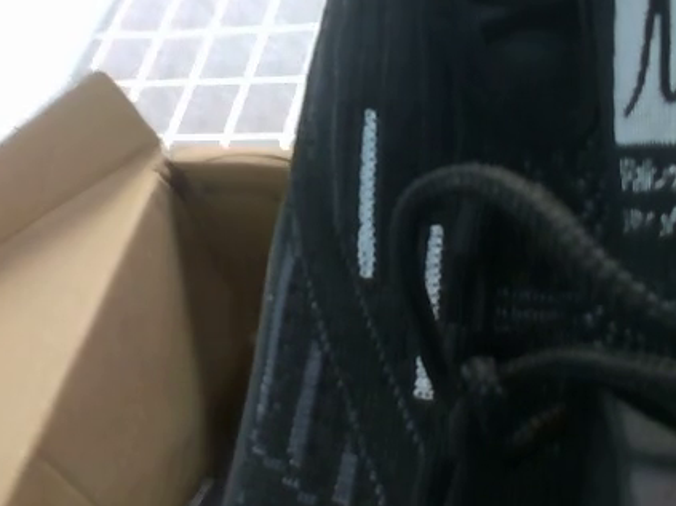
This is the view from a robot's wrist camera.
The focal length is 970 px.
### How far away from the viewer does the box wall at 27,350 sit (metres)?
0.376 m.

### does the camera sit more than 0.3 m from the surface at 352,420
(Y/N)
N.

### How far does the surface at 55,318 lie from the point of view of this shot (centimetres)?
37.7 cm.

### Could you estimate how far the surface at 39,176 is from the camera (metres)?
0.428 m.

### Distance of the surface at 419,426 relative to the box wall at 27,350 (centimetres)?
27.0 cm.

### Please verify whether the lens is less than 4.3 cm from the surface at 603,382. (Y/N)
N.

